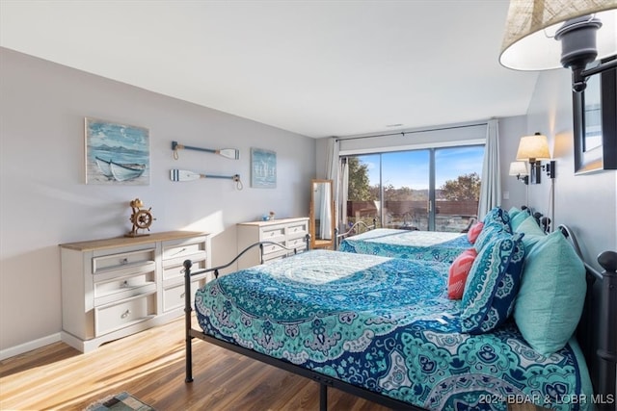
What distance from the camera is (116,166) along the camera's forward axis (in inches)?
129

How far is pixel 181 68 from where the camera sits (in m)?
2.95

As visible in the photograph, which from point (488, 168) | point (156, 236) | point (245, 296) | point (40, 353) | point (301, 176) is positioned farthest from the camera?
point (301, 176)

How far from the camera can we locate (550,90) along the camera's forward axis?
2.56 meters

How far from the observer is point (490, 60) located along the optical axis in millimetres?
2793

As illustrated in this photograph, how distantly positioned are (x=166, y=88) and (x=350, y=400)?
3.44 meters

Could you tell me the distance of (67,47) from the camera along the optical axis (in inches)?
99.5

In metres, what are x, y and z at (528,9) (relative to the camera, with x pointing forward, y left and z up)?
(0.61, -0.42, 0.38)

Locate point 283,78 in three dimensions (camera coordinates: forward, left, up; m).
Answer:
(3.21, 0.25, 1.28)

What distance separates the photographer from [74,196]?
298cm

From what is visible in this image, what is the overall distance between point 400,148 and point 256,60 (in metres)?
3.62

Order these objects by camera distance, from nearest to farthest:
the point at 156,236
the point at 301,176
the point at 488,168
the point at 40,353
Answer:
the point at 40,353, the point at 156,236, the point at 488,168, the point at 301,176

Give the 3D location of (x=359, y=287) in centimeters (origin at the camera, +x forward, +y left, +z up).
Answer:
(208, -33, -54)

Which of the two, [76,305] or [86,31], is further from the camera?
[76,305]

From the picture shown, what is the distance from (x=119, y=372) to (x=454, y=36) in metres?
3.53

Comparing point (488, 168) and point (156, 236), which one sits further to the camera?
point (488, 168)

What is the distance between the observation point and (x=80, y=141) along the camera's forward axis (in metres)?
3.02

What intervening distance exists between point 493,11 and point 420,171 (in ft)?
12.4

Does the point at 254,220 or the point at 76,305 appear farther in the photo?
the point at 254,220

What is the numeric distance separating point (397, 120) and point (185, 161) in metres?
3.20

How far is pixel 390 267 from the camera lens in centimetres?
261

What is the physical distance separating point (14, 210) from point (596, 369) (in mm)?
3797

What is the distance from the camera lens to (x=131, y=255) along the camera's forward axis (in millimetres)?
3012
